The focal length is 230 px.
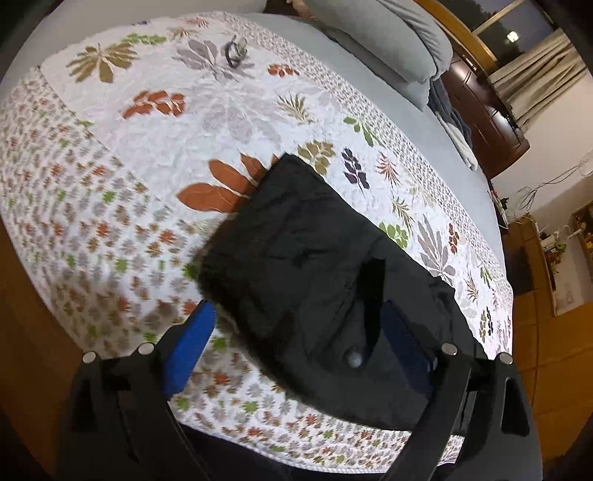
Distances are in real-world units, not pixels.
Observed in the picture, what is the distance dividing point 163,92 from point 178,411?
35.1 centimetres

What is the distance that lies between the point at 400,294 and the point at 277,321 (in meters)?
0.16

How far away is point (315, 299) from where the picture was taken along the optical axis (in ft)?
0.60

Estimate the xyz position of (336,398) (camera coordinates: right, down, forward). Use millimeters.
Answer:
(34, 139, 165)

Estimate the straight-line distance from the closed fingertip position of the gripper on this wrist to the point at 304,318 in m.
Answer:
0.05

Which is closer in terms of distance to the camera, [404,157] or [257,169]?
[257,169]

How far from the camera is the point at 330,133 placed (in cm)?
38.5

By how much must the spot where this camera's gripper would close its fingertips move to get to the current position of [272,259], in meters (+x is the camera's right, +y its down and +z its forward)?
(-0.019, -0.022, 0.041)

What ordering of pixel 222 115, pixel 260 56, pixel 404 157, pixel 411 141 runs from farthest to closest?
pixel 411 141 → pixel 404 157 → pixel 260 56 → pixel 222 115

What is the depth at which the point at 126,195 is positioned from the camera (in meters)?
0.16

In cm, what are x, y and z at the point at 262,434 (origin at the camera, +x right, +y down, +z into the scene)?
(-3.3, 17.7, 15.1)

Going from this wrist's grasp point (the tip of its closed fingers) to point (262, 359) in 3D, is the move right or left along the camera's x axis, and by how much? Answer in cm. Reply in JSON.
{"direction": "left", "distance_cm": 3.1}

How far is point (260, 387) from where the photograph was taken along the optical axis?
0.551 ft

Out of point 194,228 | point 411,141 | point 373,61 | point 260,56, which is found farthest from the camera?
point 373,61

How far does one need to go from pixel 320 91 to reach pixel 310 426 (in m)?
0.60

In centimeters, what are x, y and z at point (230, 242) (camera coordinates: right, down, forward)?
(-5.1, 0.0, 16.6)

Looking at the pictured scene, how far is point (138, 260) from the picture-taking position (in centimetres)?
15.1

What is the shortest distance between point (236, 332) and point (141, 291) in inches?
3.40

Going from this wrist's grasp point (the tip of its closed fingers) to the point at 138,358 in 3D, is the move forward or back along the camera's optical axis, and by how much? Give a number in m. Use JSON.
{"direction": "back", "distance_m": 0.072}

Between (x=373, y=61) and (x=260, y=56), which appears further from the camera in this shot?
(x=373, y=61)

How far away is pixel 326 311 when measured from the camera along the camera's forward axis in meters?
0.18

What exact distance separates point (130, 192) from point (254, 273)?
0.450ft

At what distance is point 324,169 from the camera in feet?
1.07

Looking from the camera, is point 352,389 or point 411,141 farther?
point 411,141

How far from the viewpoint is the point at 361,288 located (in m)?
0.21

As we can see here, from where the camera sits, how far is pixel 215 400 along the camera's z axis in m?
0.14

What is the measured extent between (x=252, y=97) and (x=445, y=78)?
1.81 metres
